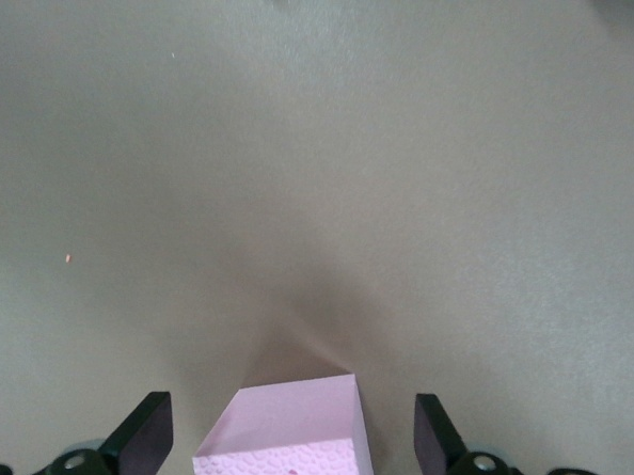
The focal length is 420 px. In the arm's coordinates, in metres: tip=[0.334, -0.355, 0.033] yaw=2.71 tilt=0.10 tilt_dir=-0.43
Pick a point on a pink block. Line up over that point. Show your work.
Pink block: at (286, 448)
Where the gripper would land: (293, 417)
Gap right in the picture ~ 0.001 m
Gap up in the picture ~ -0.002 m
Picture right, in the arm's axes = (cos(yaw), sin(yaw)) = (cos(2.71), sin(2.71)) = (-0.908, 0.418)
Picture up, in the arm's axes = (-sin(yaw), cos(yaw)) = (-0.418, -0.908)
Move = gap right * picture right + gap up * picture up = 0.001 * (-0.908, 0.418) + (-0.002) * (-0.418, -0.908) = (0.000, 0.002) m
Goal = tip + move = (0.334, -0.355) + (0.000, 0.002) = (0.334, -0.353) m
Length of the move = sqrt(0.000**2 + 0.002**2) = 0.002 m
Lined up to begin with (within 0.02 m)? 0.002 < 0.02, so yes
